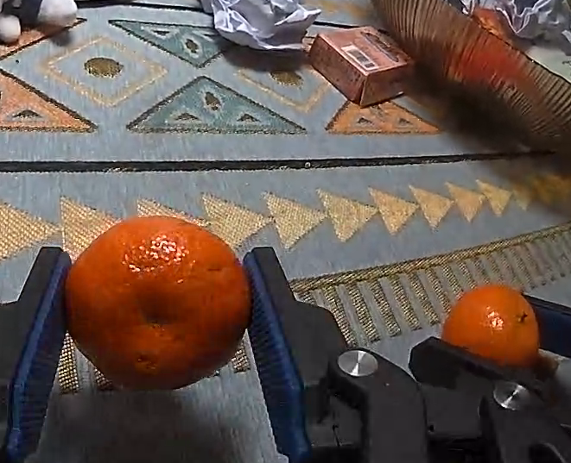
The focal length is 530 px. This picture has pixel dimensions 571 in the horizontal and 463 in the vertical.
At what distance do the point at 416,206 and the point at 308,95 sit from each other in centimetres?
8.4

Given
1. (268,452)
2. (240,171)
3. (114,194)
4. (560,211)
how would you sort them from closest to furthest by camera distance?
(268,452), (114,194), (240,171), (560,211)

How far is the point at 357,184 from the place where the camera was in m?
0.245

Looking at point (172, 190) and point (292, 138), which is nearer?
point (172, 190)

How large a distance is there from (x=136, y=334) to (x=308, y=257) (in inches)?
4.36

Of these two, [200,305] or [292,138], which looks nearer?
[200,305]

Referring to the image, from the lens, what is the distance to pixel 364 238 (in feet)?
0.730

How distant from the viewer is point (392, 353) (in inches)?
7.49

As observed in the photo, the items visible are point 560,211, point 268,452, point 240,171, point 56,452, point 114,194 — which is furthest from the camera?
point 560,211

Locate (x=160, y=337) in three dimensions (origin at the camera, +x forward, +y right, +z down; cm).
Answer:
(10.2, -2.4, 2.2)

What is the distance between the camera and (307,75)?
0.291 m

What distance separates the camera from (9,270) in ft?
0.494

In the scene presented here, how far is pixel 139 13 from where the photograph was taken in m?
0.272

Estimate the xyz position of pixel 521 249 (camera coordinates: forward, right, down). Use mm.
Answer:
(262, 125, 14)

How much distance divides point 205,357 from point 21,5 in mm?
203

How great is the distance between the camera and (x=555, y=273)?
0.260 meters

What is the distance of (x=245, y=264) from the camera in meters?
0.122

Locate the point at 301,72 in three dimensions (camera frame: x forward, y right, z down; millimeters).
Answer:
(290, 11, -88)

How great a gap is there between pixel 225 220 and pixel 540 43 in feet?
0.863

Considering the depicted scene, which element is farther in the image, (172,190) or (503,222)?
(503,222)

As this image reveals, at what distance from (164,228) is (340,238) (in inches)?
4.65

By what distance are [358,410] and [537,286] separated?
201mm

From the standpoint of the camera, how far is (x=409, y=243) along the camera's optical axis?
232 mm
